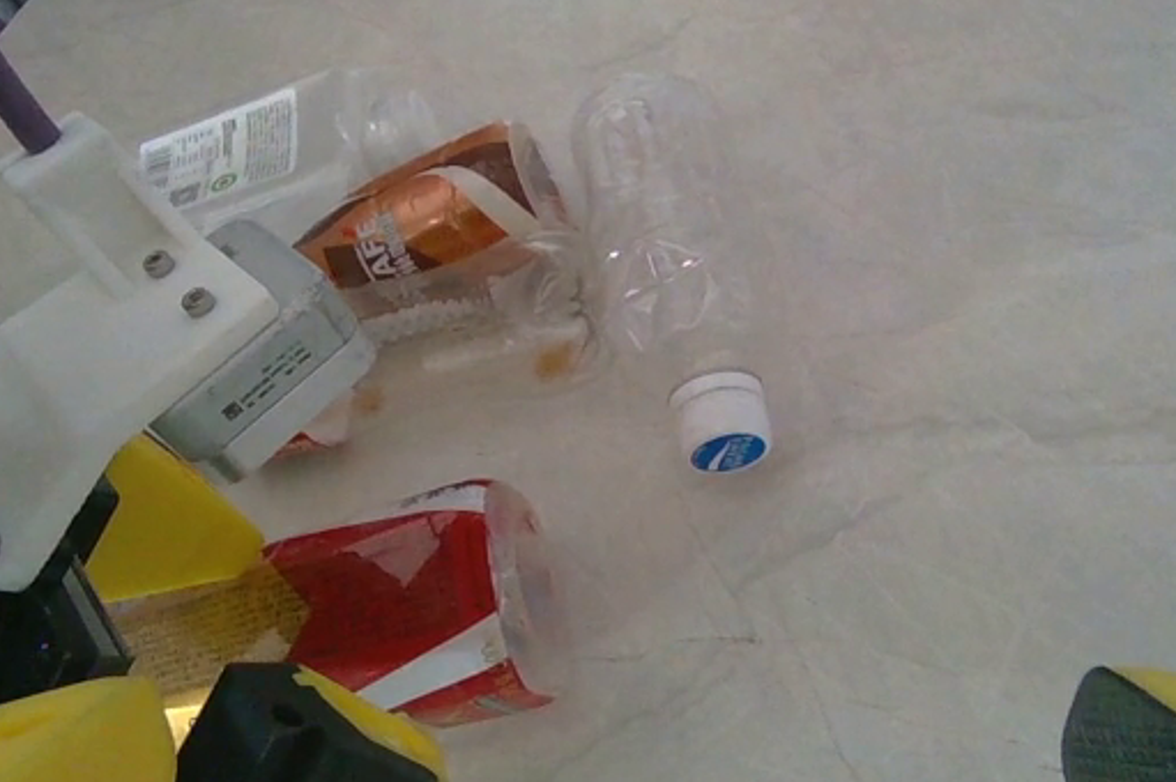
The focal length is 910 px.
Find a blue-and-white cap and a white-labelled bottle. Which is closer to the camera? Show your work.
Blue-and-white cap: pixel (726, 424), depth ≈ 28.5 cm
White-labelled bottle: pixel (247, 143), depth ≈ 42.1 cm
Depths: 28.5 < 42.1
Closer to the camera: blue-and-white cap
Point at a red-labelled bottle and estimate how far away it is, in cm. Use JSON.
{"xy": [420, 608], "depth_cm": 25.9}
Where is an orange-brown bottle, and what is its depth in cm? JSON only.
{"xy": [431, 235], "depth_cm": 35.5}
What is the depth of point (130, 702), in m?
0.09
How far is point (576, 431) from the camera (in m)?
0.35
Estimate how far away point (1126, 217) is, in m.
0.34
